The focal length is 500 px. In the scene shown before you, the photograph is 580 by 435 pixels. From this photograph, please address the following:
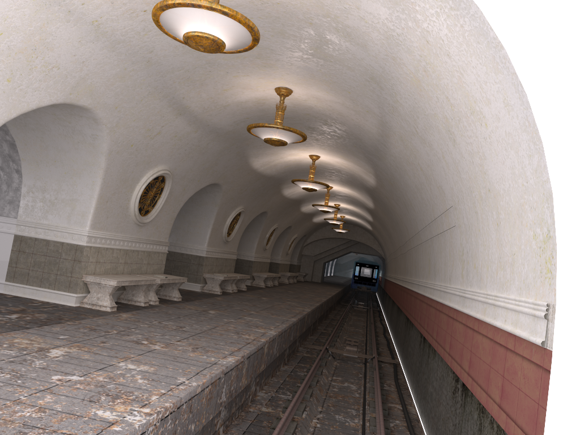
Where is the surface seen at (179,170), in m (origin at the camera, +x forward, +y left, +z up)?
(10.29, 2.27, 0.97)

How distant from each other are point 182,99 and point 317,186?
5402mm

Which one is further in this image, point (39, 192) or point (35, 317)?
point (39, 192)

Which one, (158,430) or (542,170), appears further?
(158,430)

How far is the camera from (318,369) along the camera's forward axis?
1063 cm

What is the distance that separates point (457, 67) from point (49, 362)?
14.3 feet

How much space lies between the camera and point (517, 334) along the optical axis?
11.3ft

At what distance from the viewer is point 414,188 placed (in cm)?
878

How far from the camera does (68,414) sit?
3.37 m

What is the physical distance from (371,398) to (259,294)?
7.42 metres

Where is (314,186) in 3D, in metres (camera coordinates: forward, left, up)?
(12.80, -0.63, 0.79)

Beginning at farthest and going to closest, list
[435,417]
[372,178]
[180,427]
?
[372,178], [435,417], [180,427]

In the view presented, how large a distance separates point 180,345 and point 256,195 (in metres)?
9.92

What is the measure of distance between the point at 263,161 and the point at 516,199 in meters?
9.83

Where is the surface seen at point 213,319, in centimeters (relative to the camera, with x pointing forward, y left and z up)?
(894, 136, -181)

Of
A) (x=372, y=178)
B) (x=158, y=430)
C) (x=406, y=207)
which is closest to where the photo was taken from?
(x=158, y=430)

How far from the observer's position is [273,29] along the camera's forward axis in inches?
243

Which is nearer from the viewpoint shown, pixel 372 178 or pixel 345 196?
pixel 372 178

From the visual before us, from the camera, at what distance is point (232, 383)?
582cm

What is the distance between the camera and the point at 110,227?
28.7 ft

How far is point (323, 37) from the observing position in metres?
5.90

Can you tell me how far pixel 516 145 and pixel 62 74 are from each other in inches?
200

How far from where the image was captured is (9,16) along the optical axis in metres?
4.85
